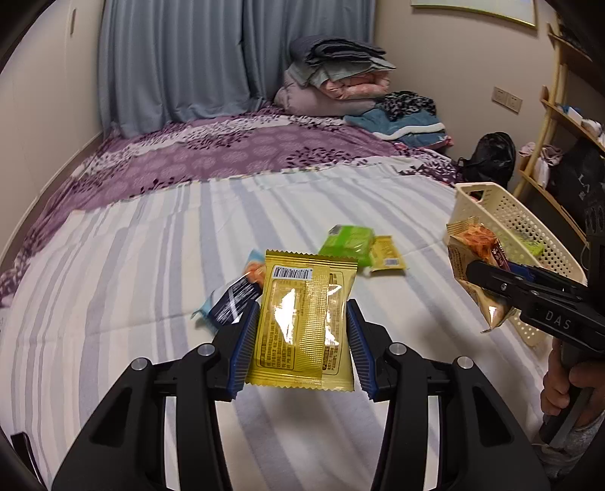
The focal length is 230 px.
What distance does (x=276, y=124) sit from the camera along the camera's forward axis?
1082 mm

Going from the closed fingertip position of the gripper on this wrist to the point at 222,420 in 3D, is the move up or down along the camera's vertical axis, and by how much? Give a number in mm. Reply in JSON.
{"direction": "down", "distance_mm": 121}

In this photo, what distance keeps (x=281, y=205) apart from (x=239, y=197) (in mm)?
95

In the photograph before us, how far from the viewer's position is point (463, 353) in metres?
0.205

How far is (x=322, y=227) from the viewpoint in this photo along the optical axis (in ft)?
1.228

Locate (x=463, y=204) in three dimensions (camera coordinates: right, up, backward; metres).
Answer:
(0.249, 0.066, -0.288)

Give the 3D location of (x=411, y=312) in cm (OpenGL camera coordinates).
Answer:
(13.6, -7.9, -25.3)

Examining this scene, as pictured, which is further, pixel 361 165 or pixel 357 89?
pixel 357 89

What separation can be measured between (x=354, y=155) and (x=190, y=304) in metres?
0.820

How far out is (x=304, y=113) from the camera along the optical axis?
1198 mm

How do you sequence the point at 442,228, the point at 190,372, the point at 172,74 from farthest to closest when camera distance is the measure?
the point at 172,74 > the point at 442,228 > the point at 190,372

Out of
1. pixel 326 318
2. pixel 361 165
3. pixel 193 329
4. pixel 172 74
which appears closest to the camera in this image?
pixel 326 318

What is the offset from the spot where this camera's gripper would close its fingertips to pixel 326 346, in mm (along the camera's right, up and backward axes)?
(13, -13, 26)

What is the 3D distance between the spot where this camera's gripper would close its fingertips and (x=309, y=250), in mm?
203

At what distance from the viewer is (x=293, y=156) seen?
78.8 cm

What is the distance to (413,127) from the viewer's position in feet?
3.370

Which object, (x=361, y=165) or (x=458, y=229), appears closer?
(x=458, y=229)

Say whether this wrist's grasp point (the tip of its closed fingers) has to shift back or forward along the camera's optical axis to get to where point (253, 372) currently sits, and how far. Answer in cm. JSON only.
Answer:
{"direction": "back", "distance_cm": 3.2}

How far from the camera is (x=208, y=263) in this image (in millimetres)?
306

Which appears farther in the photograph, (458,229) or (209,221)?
(209,221)

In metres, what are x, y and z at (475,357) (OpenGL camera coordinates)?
(0.213, -0.132, -0.198)

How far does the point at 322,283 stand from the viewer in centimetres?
12.3

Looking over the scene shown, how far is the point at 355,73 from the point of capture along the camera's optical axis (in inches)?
40.12

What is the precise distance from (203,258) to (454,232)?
0.305m

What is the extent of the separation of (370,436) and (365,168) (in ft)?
2.543

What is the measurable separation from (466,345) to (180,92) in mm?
1603

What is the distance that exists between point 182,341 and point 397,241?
0.335 m
